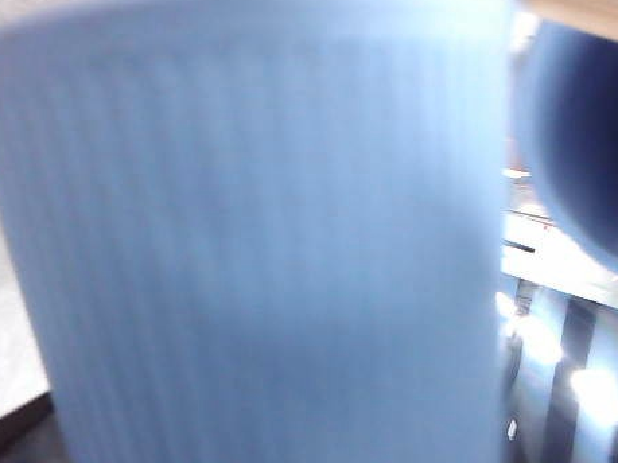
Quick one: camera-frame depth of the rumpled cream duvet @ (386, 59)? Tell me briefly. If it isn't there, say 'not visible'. not visible
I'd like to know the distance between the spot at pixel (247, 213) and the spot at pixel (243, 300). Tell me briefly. Roughly 10 millimeters in a straight line.
